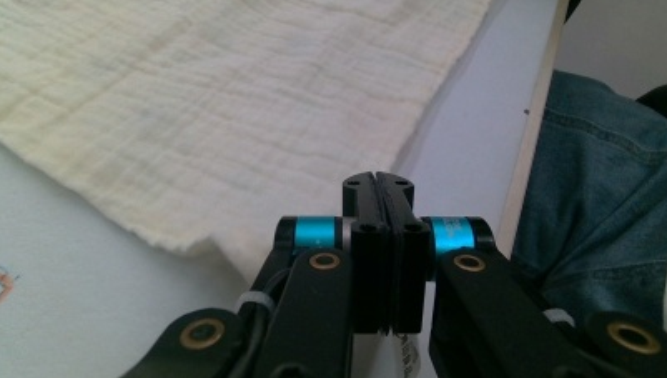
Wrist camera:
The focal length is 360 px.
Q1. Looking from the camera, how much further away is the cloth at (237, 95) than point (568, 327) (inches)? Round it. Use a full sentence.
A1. The difference in camera distance, the cloth at (237, 95) minus point (568, 327), is 5 in.

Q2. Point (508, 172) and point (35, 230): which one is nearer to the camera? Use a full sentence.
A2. In the comparison between point (508, 172) and point (35, 230), the closer to the camera is point (35, 230).

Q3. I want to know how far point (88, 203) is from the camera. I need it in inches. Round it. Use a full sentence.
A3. Point (88, 203) has a depth from the camera of 6 in.

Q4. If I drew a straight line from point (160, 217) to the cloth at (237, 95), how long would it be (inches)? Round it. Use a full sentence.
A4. The direct distance between point (160, 217) and the cloth at (237, 95) works out to 3 in.

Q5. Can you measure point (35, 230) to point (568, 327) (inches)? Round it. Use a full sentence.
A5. Point (568, 327) lies at a distance from point (35, 230) of about 7 in.

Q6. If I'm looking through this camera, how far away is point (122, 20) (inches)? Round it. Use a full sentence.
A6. The z-distance from the camera to point (122, 20) is 8 in.

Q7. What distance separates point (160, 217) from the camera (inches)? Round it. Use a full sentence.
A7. From where the picture was taken, point (160, 217) is about 6 in away.

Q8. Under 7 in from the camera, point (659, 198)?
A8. No

